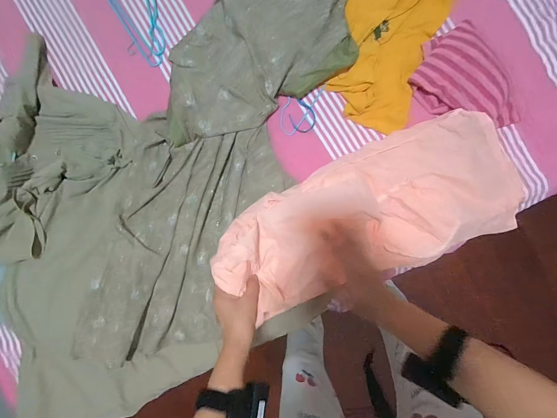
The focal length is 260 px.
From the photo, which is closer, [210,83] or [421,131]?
[421,131]

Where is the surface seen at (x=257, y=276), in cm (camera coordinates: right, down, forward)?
(-3.7, 11.9, 46.7)

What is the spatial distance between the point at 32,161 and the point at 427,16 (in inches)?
36.37

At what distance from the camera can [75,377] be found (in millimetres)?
581

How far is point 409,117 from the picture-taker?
54.3 centimetres

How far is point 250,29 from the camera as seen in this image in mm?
526

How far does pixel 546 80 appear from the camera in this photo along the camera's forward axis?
544 mm

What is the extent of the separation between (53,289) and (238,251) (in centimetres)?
42.3

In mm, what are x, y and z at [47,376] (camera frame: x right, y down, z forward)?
(-491, 355, 565)

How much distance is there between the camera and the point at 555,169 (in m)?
0.592

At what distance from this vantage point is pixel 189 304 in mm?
588

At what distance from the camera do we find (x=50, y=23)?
2.019 feet

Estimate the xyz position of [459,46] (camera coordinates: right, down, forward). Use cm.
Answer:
(34.7, -31.2, 50.2)

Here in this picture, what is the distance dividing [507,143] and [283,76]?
18.74 inches

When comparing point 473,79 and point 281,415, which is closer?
point 473,79

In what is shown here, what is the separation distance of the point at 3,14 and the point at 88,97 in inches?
10.83

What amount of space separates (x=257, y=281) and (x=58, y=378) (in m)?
0.517

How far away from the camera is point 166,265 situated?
58.9 cm

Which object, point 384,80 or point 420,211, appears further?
point 384,80

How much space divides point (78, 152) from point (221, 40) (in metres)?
0.389

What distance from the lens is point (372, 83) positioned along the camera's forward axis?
53.3cm
